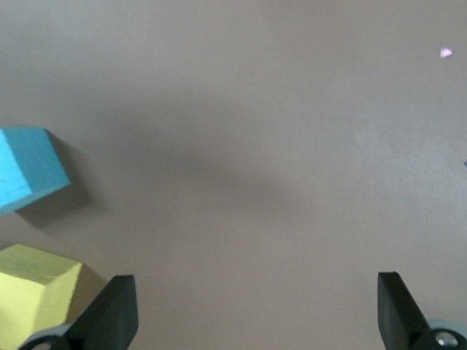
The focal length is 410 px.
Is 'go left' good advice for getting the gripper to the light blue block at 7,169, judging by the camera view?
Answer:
yes
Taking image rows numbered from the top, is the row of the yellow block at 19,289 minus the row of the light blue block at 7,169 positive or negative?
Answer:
positive
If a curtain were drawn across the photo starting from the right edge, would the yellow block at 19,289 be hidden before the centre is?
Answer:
no
